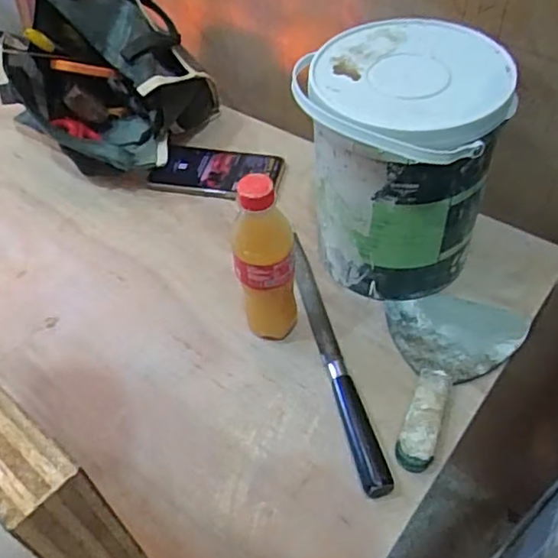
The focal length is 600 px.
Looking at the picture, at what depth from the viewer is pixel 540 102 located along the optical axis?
582 mm

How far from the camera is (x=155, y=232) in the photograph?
2.303 ft

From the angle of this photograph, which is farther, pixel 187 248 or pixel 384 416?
pixel 187 248

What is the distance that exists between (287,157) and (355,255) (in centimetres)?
22.3

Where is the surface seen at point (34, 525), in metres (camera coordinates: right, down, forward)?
(-0.056, 0.057, 0.137)

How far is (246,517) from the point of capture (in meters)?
0.493

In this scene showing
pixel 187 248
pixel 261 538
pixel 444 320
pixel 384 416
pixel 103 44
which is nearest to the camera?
pixel 261 538

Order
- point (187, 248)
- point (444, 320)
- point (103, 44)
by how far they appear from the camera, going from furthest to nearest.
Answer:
point (103, 44), point (187, 248), point (444, 320)

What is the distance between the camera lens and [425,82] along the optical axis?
0.502 m

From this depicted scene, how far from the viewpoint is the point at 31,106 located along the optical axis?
0.723 meters

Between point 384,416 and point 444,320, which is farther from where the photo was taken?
point 444,320

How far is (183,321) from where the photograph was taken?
61.8cm

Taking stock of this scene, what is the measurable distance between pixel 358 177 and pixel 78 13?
0.431 meters

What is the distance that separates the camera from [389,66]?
52.4cm

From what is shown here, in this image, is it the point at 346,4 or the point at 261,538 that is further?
the point at 346,4

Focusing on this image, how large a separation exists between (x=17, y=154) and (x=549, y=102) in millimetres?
656

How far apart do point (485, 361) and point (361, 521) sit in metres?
0.187

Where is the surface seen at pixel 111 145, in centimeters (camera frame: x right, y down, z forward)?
(-19.9, -15.8, 70.7)

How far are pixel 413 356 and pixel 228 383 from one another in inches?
7.08

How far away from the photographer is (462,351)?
0.567m

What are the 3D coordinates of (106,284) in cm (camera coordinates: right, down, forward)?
(-19.1, 0.6, 65.9)

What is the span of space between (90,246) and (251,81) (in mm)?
363

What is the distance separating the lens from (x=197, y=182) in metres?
0.737
